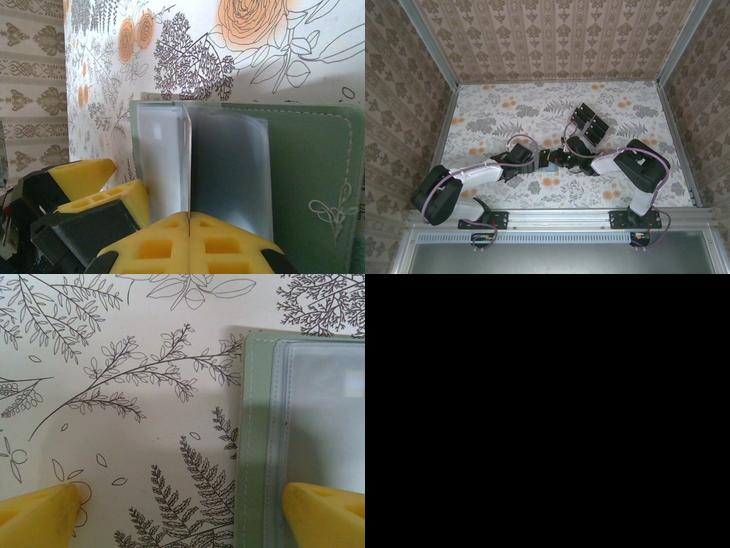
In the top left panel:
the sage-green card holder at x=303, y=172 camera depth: 3.2 in
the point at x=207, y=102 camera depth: 4.8 in
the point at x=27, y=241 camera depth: 6.0 in
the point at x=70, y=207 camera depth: 5.5 in
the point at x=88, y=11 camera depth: 12.7 in
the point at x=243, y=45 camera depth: 4.1 in
